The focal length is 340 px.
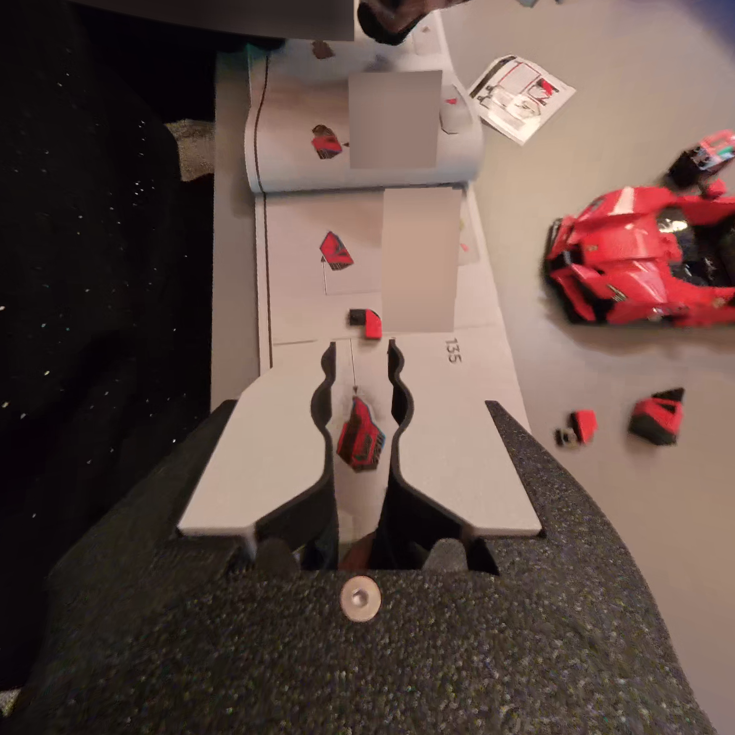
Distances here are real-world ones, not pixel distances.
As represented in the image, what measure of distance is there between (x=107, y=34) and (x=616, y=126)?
33.4 cm

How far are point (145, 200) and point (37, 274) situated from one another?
0.244ft

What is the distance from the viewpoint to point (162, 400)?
165mm

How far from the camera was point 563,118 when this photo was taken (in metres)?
0.22

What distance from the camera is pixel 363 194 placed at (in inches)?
7.73

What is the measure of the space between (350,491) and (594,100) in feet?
0.96

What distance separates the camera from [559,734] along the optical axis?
0.128ft

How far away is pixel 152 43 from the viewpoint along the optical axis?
22.1 cm

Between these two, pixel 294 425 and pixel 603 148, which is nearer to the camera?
pixel 294 425

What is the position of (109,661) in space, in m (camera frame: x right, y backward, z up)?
(-0.033, -0.044, -0.038)

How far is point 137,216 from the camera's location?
0.18 meters

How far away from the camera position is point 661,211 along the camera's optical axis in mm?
172

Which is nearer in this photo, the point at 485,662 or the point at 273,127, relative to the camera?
the point at 485,662

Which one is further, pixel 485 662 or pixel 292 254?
pixel 292 254

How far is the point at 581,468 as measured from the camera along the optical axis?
158 millimetres

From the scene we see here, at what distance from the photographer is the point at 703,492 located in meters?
0.16

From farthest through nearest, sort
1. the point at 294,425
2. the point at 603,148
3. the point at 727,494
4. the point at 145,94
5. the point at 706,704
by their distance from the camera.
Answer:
the point at 145,94
the point at 603,148
the point at 727,494
the point at 706,704
the point at 294,425

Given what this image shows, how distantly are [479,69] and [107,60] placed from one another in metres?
0.25

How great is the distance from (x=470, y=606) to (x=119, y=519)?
0.208 ft

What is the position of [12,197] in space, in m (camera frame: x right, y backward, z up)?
(-0.138, -0.131, 0.066)

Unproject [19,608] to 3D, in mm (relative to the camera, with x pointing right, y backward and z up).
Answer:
(-153, -149, -106)

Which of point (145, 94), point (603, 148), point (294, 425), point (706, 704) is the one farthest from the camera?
point (145, 94)

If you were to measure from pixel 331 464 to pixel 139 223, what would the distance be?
18.2 cm
